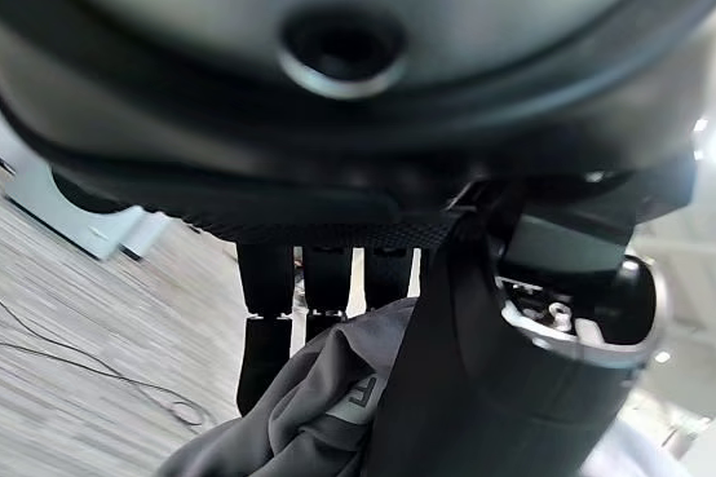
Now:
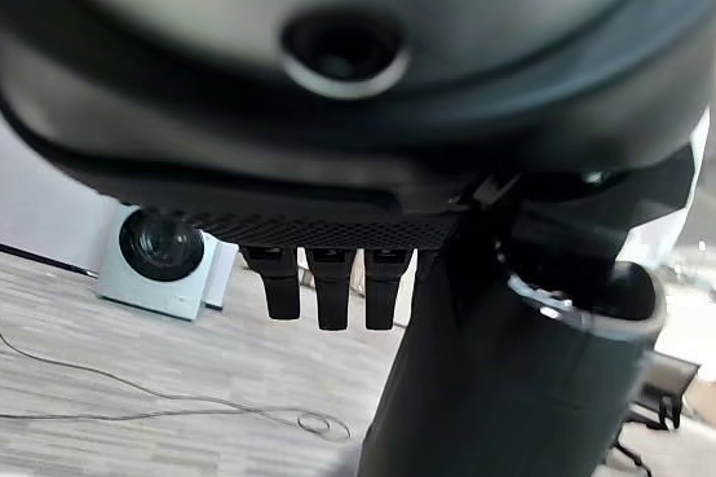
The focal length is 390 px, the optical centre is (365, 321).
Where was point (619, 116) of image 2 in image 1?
on the gripper
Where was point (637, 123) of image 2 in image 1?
on the gripper
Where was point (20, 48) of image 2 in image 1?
on the gripper
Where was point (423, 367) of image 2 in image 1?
on the gripper
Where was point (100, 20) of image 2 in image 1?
on the gripper
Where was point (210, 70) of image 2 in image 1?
on the gripper
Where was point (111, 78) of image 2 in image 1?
on the gripper
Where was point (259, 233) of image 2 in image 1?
on the gripper
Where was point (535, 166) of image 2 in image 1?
on the gripper
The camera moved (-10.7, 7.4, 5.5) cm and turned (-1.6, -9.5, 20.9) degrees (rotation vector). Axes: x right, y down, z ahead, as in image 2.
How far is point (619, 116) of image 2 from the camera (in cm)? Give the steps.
In image 1: it moves with the camera, so can't triangulate
Depth by eye ≈ 5.1 cm
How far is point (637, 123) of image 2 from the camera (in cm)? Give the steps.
In image 1: it moves with the camera, so can't triangulate
Depth by eye ≈ 5.2 cm
